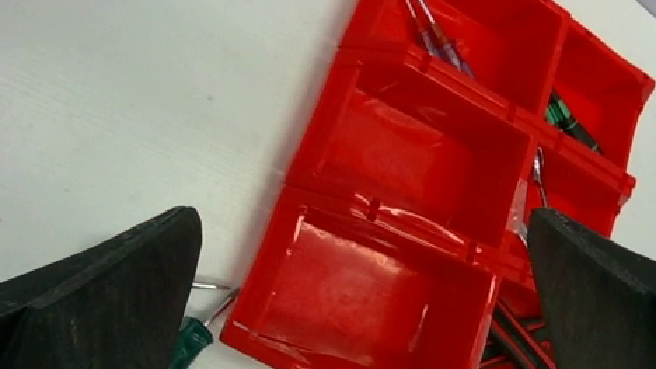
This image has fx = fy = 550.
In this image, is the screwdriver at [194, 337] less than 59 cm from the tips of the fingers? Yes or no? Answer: Yes.
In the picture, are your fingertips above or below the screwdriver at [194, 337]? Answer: Above.
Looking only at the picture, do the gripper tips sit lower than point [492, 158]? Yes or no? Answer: Yes.
